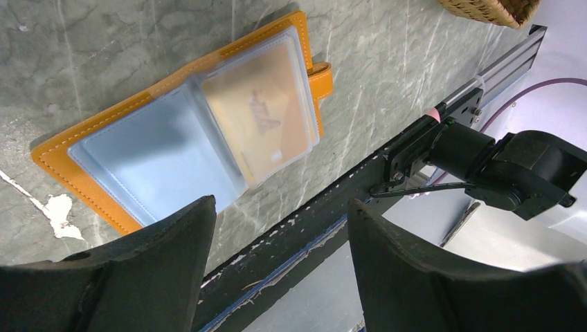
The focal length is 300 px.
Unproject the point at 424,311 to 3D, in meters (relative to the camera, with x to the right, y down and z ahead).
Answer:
(0.028, 0.030, 0.062)

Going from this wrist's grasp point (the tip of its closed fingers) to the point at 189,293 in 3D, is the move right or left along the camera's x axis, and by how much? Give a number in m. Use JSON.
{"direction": "left", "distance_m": 0.033}

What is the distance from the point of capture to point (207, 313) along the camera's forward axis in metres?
0.28

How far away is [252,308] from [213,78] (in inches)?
10.19

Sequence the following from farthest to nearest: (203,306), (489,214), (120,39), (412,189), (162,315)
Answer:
(489,214), (412,189), (203,306), (120,39), (162,315)

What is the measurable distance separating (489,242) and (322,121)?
951 mm

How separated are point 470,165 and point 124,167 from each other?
0.35 m

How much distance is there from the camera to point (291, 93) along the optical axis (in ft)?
0.64

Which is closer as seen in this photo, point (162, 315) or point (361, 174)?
point (162, 315)

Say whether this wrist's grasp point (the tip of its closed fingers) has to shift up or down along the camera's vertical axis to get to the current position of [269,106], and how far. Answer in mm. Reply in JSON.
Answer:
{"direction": "up", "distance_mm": 56}

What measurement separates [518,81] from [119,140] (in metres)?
0.63

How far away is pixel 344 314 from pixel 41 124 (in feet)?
1.86

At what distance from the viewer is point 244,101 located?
0.18 meters

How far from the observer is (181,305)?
10.4cm

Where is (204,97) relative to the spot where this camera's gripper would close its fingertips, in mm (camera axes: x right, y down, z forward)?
(-42, -56, 13)

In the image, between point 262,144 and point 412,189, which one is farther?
point 412,189

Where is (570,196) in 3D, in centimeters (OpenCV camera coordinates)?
(26.5, 2.8, 28.2)

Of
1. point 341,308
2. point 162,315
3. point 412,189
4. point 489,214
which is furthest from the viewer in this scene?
point 489,214

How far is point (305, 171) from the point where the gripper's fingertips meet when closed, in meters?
0.12

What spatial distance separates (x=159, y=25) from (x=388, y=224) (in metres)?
0.14

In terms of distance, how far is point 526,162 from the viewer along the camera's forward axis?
30.1 centimetres

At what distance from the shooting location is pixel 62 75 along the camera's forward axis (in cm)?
12.7

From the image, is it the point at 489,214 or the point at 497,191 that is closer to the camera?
the point at 497,191

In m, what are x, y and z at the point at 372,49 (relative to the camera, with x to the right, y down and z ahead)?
(0.065, -0.097, 0.243)

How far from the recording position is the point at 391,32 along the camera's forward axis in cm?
24.7

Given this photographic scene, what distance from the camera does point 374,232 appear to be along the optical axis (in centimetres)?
9.9

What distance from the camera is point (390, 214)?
454 mm
